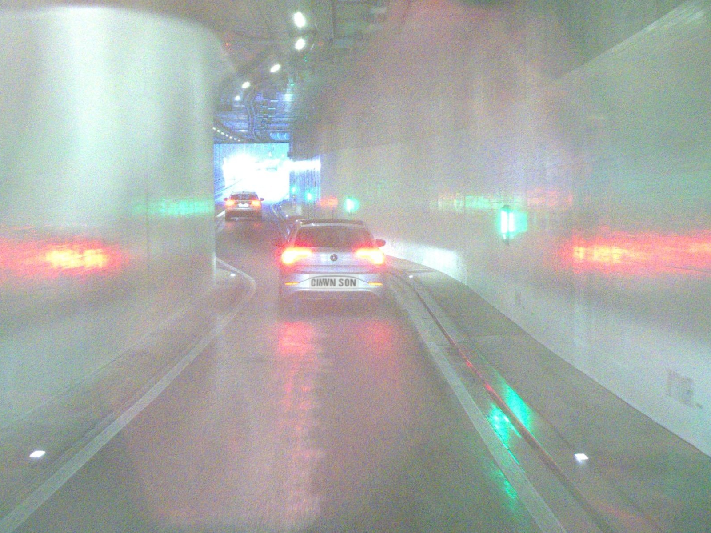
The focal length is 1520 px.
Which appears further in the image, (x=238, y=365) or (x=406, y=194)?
(x=406, y=194)

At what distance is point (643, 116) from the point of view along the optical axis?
12416 millimetres

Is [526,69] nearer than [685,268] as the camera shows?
No

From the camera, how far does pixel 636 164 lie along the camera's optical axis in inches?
493

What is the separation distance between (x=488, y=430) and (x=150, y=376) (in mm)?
4780

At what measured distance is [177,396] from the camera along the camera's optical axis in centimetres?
1379

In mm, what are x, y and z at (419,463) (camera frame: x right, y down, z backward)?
(429, 1320, -10281)

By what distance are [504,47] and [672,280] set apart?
1301cm

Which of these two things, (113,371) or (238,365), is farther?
(238,365)

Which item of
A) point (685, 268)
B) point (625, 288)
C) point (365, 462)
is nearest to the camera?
point (365, 462)

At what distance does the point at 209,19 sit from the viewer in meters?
26.0

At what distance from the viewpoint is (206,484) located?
30.8 ft

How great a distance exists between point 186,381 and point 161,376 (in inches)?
13.0

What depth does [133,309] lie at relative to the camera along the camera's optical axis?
16.9 meters

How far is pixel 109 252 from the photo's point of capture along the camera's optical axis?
15.3 meters

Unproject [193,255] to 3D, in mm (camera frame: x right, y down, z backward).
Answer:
(-2456, -169, -23050)

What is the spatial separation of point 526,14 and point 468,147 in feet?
33.7

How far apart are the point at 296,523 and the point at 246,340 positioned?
11.4m

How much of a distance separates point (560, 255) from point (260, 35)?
15325mm

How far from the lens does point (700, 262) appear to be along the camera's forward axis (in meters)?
10.4

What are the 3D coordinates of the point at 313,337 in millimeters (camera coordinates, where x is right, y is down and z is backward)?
(-636, 1070, -23151)

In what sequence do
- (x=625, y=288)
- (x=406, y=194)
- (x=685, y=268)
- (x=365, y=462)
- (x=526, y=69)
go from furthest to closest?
(x=406, y=194) > (x=526, y=69) > (x=625, y=288) > (x=685, y=268) > (x=365, y=462)

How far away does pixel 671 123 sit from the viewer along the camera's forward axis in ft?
37.3
